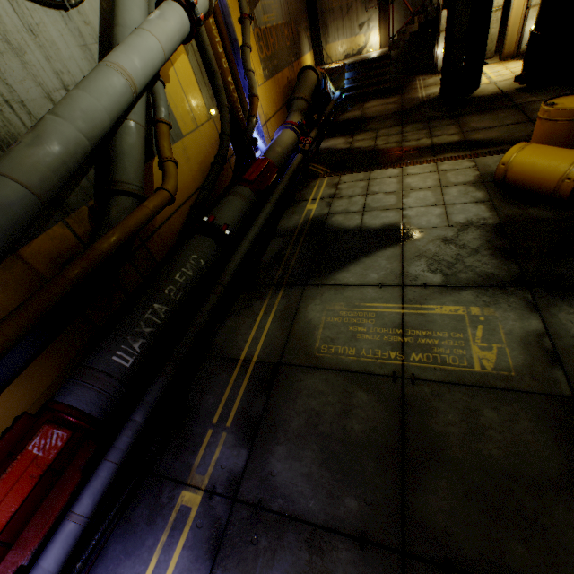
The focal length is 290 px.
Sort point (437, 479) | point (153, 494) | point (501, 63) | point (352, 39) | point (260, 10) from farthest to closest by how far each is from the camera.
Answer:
point (352, 39) > point (501, 63) > point (260, 10) > point (153, 494) > point (437, 479)

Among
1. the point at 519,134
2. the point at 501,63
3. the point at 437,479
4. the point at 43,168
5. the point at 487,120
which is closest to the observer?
the point at 437,479

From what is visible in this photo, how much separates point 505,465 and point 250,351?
292 cm

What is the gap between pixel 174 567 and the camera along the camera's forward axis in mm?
2500

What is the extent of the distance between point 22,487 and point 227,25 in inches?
428

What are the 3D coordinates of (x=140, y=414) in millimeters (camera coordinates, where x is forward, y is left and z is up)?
(3365, 1719, -1499)

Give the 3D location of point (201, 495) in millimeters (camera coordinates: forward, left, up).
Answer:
(2857, 853, -2076)

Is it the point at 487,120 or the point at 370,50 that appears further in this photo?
the point at 370,50

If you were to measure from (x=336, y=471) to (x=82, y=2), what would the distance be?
23.1ft

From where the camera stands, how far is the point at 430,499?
2.41 meters

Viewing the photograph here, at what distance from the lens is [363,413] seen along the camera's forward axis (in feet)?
10.00

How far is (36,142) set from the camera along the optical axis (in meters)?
2.79

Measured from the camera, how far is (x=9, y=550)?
98.5 inches

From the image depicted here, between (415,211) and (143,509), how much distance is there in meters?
6.02

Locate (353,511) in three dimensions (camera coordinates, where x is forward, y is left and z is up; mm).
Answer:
(2479, -577, -1940)

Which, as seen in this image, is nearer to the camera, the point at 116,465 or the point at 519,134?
the point at 116,465

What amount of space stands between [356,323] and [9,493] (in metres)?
3.95

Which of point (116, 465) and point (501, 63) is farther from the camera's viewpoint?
point (501, 63)

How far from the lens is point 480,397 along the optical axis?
2887 mm

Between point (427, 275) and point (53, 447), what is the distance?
495 cm

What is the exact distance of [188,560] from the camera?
8.24 ft

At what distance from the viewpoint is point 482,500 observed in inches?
91.9

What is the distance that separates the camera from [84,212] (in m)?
4.34
